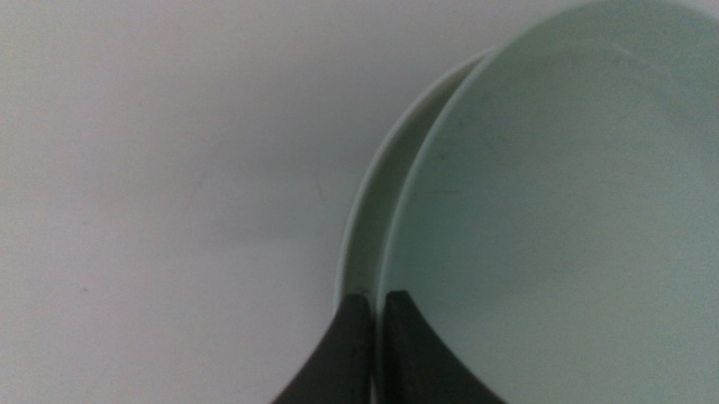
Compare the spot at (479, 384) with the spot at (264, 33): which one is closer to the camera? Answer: the spot at (479, 384)
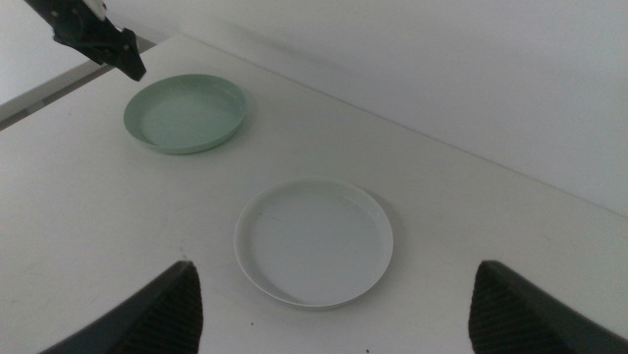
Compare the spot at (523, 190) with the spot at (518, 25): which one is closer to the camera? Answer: the spot at (518, 25)
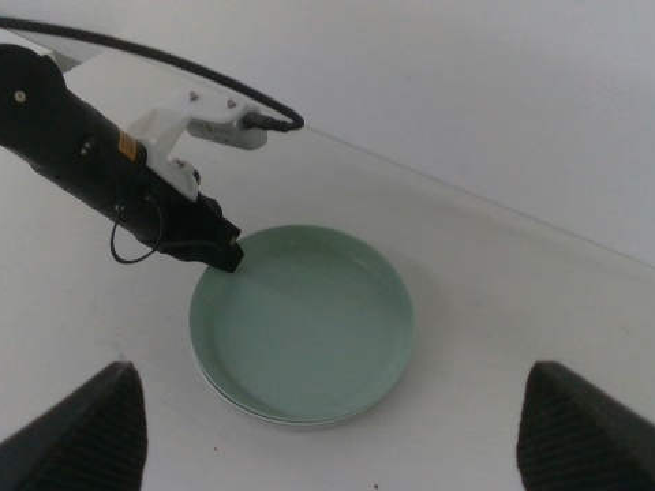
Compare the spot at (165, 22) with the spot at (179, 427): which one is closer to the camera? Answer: the spot at (179, 427)
